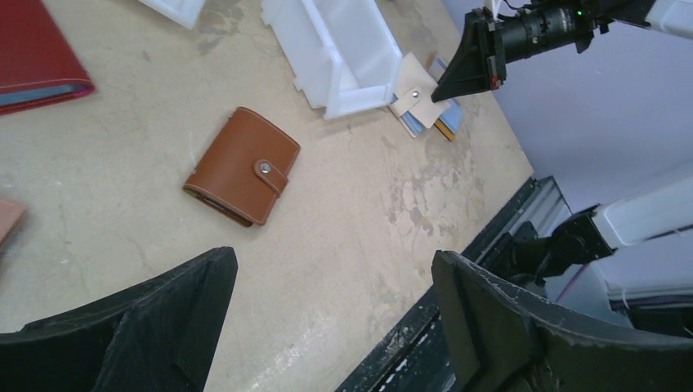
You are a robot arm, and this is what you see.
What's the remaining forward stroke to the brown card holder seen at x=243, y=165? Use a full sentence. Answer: The approach depth from the fingertips to the brown card holder seen at x=243, y=165 is about 16.4cm.
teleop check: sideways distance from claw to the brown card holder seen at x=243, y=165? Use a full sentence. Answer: To line the gripper up with the brown card holder seen at x=243, y=165, it needs to move 9.4cm to the left.
